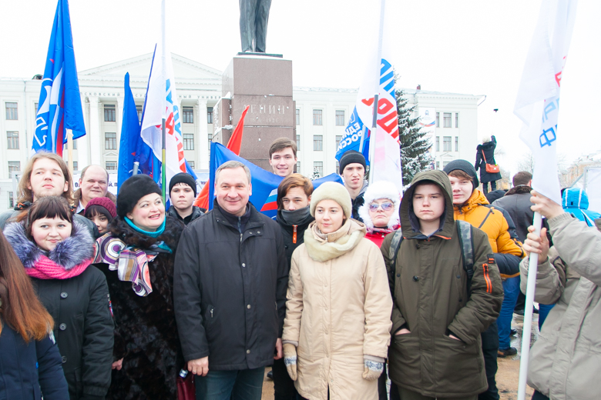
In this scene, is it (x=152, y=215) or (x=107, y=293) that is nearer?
(x=107, y=293)

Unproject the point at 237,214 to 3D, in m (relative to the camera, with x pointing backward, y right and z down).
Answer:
(-2.67, -0.39, 0.09)

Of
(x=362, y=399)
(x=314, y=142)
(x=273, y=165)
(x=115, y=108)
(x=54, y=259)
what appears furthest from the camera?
(x=314, y=142)

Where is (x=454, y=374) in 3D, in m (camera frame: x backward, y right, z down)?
(-2.46, 0.82, 0.95)

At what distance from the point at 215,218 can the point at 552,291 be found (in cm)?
179

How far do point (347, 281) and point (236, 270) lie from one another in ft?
2.11

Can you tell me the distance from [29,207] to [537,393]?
2.82 m

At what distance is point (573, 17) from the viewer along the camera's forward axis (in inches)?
96.4

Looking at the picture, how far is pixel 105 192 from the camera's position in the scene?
4338 mm

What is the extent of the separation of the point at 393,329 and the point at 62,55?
3.95 metres

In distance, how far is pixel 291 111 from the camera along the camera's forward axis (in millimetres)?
7049

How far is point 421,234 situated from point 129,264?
168 cm

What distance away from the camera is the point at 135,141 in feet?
16.4

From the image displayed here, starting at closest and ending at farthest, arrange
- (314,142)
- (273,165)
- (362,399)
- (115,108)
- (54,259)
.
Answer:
(54,259), (362,399), (273,165), (115,108), (314,142)

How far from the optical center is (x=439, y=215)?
2.64 meters

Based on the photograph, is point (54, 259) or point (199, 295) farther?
point (199, 295)

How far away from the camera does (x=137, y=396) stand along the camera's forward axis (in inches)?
97.7

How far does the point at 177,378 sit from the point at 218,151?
2.49 meters

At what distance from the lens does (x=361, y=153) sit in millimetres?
4990

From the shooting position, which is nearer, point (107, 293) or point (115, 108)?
point (107, 293)

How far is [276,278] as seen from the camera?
8.92ft

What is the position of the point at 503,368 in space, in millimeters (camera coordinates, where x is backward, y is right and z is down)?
(-5176, 2242, 1910)

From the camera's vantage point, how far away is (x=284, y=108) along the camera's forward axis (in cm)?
693
